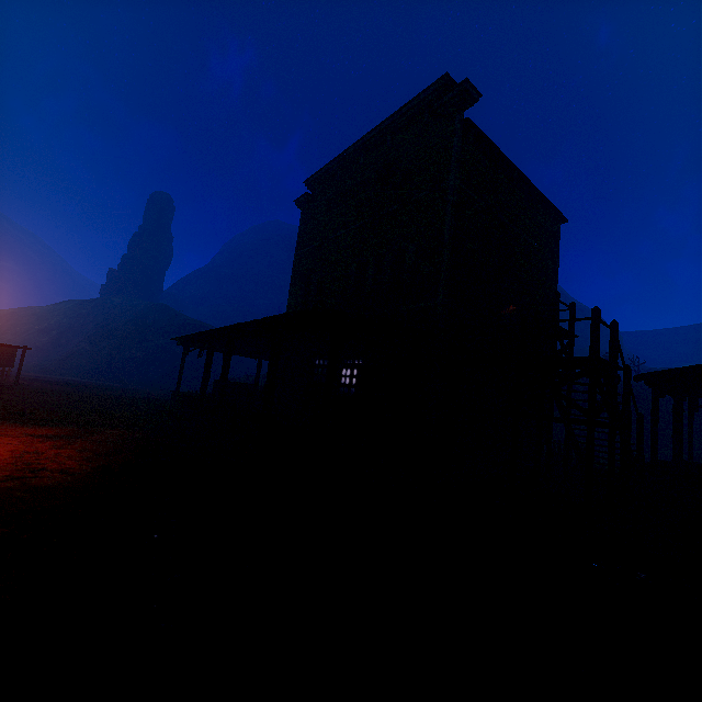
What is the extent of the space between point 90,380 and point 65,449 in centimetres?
3778

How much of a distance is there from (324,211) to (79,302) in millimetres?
65720

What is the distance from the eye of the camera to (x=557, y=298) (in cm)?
1119

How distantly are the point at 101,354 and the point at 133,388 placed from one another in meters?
18.3

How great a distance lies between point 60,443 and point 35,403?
8.58 m

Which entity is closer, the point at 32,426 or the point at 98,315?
the point at 32,426

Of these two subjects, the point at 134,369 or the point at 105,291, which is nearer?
the point at 134,369

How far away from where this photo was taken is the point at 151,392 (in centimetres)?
3070

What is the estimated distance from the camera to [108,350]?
46094 millimetres

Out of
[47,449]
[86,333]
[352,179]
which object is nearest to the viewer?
[47,449]

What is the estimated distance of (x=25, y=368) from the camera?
144ft

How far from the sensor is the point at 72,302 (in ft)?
218

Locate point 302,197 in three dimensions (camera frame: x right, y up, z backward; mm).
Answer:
(-2616, 8201, -18812)

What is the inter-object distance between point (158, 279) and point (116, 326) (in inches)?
1264

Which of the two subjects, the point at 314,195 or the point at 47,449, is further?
the point at 314,195

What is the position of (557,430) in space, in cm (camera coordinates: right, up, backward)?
(1639, -630, -2783)

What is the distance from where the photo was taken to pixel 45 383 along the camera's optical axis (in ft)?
82.6

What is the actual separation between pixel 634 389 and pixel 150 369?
53.6 metres

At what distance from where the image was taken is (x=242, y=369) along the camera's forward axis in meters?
50.7

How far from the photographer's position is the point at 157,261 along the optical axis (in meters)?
79.4

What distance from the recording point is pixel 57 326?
2210 inches

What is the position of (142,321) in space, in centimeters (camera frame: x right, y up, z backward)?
(-3146, 438, -5284)

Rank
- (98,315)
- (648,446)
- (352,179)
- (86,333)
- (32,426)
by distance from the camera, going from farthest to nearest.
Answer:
(98,315), (86,333), (648,446), (352,179), (32,426)
